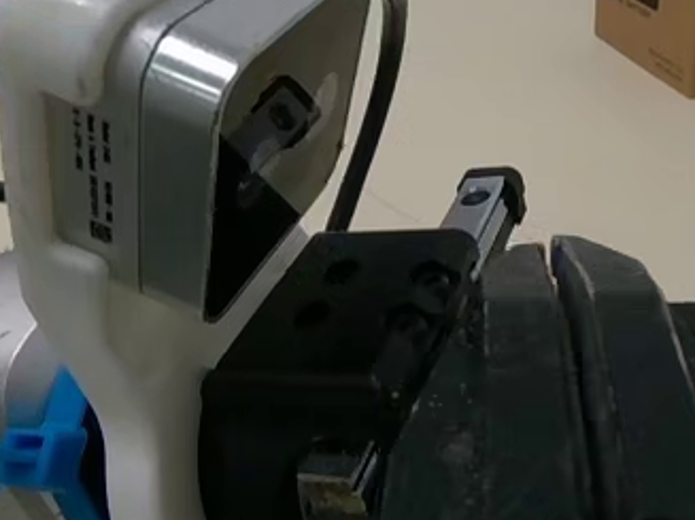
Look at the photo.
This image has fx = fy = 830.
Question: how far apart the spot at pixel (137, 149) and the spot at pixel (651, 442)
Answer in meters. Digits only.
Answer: 0.071

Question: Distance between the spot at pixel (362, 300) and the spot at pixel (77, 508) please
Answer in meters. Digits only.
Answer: 0.074

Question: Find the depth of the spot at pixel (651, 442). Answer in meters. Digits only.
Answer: 0.061

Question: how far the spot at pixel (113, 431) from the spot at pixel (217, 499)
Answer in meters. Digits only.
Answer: 0.020

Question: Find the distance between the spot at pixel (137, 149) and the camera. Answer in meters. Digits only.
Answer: 0.105

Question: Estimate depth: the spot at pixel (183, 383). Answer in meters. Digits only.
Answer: 0.141

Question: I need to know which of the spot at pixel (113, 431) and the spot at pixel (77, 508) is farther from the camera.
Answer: spot at pixel (77, 508)

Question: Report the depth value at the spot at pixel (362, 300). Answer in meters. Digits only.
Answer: 0.142

